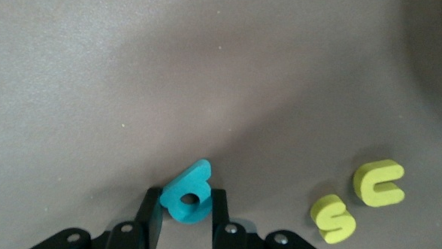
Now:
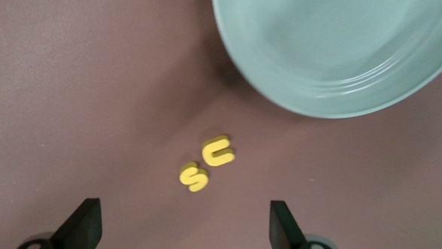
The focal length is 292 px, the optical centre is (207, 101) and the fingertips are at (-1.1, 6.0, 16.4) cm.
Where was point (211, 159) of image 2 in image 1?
[371, 195]
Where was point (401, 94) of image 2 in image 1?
out of view
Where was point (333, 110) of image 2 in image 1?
out of view
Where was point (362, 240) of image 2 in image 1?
out of view
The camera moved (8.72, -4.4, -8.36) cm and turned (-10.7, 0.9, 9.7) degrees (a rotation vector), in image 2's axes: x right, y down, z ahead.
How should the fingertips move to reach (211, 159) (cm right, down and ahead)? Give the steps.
In image 1: (371, 195)
Lens distortion: small
Without the rotation = (371, 195) rotated by (10.7, -0.9, -9.7) degrees = (368, 110)
Shift in x = 368 - 211 = 157 px
Pixels from centre = 368 - 207 = 161 px
Depth = (focal length · move right - pixels from centre · move ahead) / shift = (292 · 8.72 - 161 · (-8.36)) / 157 = (2546.24 - (-1345.96)) / 157 = 3892.2 / 157 = 24.8 cm
Right of the camera = (x - centre x) · depth / focal length = (211 - 207) · 24.8 / 292 = 0.3 cm
Down from the camera = (y - centre y) · depth / focal length = (159 - 101) · 24.8 / 292 = 4.9 cm
Offset = (right, down, depth) - fingertips = (0.3, 4.9, 24.8) - (-1.1, 6.0, 16.4) = (1.4, -1.1, 8.4) cm
Between the fingers? no
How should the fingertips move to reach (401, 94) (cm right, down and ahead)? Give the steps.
In image 1: out of view, so can't triangulate
Depth ≈ 22.1 cm
Right of the camera ≈ 14.9 cm
Down from the camera ≈ -0.5 cm
Offset = (right, down, depth) - fingertips = (14.9, -0.5, 22.1) - (-1.1, 6.0, 16.4) = (16.0, -6.5, 5.7) cm
Between the fingers? no
